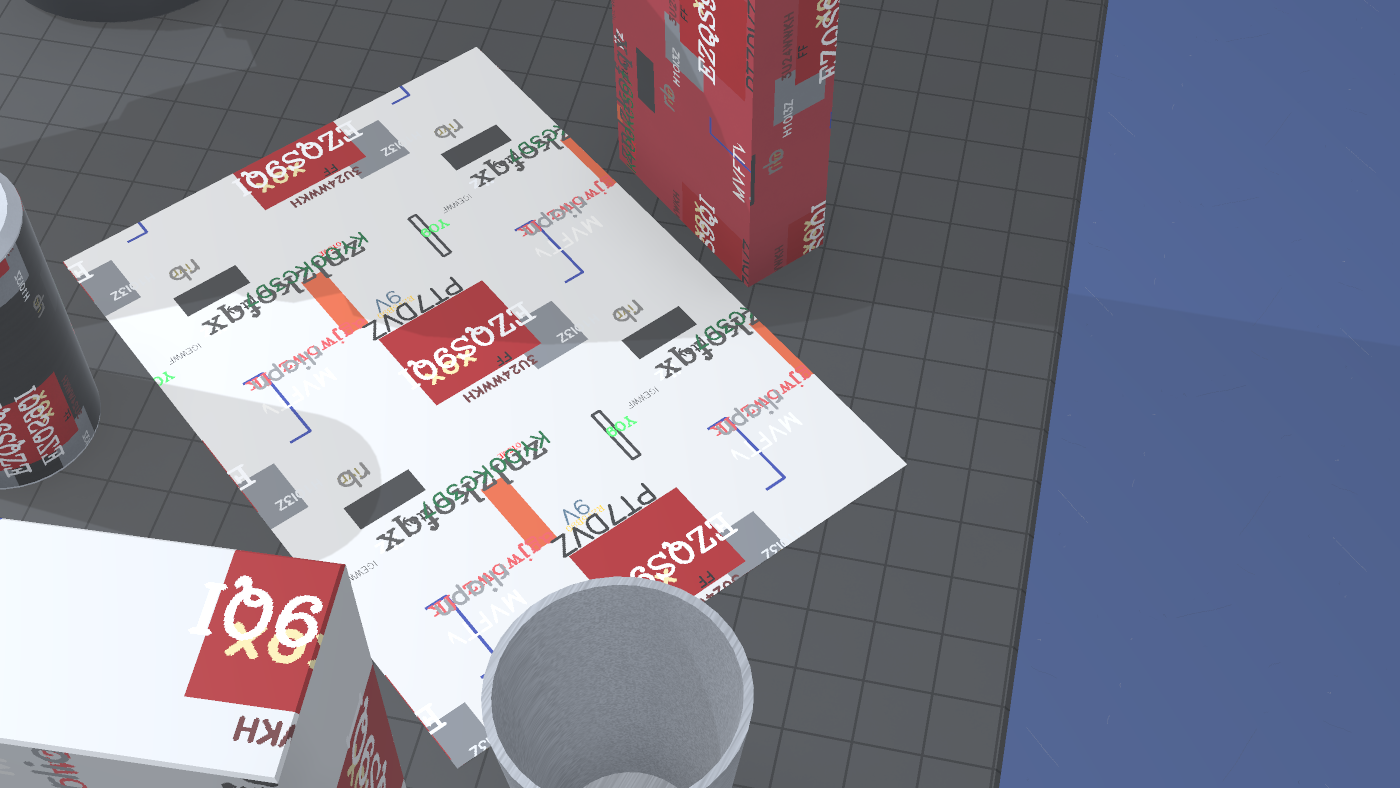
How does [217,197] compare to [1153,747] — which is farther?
[1153,747]

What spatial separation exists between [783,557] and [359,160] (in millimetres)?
273

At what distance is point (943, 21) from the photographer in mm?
932

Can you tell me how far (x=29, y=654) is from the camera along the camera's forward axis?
416mm

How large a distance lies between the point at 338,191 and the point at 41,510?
191 millimetres

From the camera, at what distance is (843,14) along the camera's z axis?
93.5 centimetres

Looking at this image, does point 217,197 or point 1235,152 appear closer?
point 217,197

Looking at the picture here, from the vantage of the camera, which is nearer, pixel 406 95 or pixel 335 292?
pixel 335 292

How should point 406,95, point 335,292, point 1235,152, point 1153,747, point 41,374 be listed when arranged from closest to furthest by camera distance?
point 41,374 → point 335,292 → point 406,95 → point 1153,747 → point 1235,152

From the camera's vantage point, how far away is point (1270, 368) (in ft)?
5.85

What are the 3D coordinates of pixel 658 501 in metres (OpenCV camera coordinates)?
(-0.016, 0.041, 0.771)

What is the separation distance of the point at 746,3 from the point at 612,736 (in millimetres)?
261

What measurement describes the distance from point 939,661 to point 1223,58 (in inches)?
56.23

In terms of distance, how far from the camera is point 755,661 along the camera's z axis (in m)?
0.73

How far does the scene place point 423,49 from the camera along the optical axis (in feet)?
3.02

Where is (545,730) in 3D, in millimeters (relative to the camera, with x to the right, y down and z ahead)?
(-50, 110, 656)

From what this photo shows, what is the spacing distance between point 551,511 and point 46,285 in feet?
0.67

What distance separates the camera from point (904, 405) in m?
0.80

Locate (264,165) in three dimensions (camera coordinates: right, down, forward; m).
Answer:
(-0.190, -0.100, 0.878)

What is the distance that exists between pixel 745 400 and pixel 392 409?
14.0 centimetres

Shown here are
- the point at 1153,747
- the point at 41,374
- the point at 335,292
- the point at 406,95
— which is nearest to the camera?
the point at 41,374

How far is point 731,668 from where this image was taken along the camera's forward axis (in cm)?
61.5

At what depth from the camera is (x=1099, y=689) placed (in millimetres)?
1590
